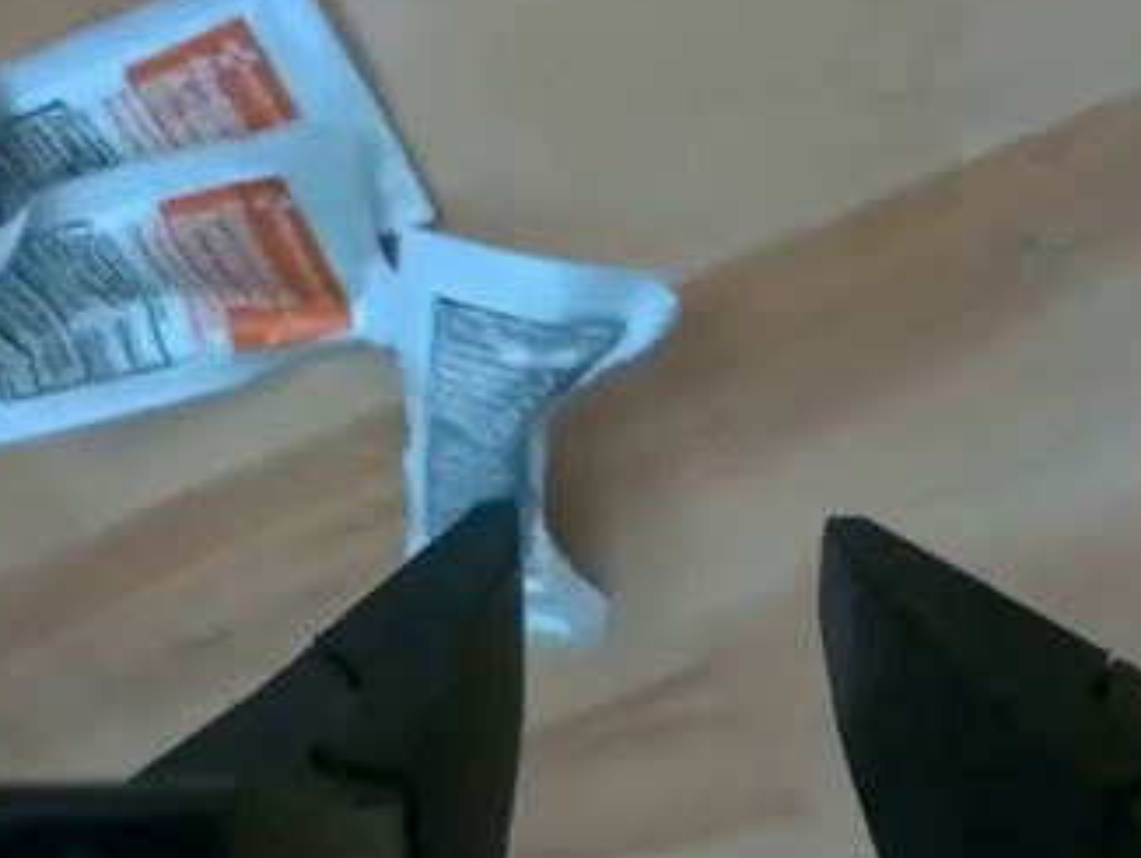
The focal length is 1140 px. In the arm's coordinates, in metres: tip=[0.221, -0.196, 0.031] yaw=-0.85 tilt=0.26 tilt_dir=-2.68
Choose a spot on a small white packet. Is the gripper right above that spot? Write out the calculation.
Small white packet: pixel (512, 320)
Going straight down, the gripper lands at: (684, 354)
Error right in the picture ≈ -0.019 m
Error up in the picture ≈ 0.010 m
Picture right, in the arm's axes = (cos(yaw), sin(yaw)) = (cos(-0.85), sin(-0.85)) = (0.660, -0.751)
Picture up, in the arm's axes = (-sin(yaw), cos(yaw)) = (0.751, 0.660)
Move = error right × picture right + error up × picture up = -0.019 × (0.660, -0.751) + 0.010 × (0.751, 0.660) = (-0.005, 0.021) m
Goal = tip + move = (0.221, -0.196) + (-0.005, 0.021) = (0.216, -0.175) m
Distance to move = √((-0.005)² + 0.021²) = 0.022 m
Lined up (within 0.02 m)? 0.022 ≥ 0.02, so no
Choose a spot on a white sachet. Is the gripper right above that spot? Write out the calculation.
White sachet: pixel (187, 267)
Going straight down, the gripper lands at: (684, 354)
Error right in the picture ≈ -0.059 m
Error up in the picture ≈ 0.012 m
Picture right, in the arm's axes = (cos(yaw), sin(yaw)) = (cos(-0.85), sin(-0.85)) = (0.660, -0.751)
Picture up, in the arm's axes = (-sin(yaw), cos(yaw)) = (0.751, 0.660)
Move = error right × picture right + error up × picture up = -0.059 × (0.660, -0.751) + 0.012 × (0.751, 0.660) = (-0.030, 0.052) m
Goal = tip + move = (0.221, -0.196) + (-0.030, 0.052) = (0.191, -0.144) m
Distance to move = √((-0.030)² + 0.052²) = 0.060 m
Lined up (within 0.02 m)? 0.060 ≥ 0.02, so no
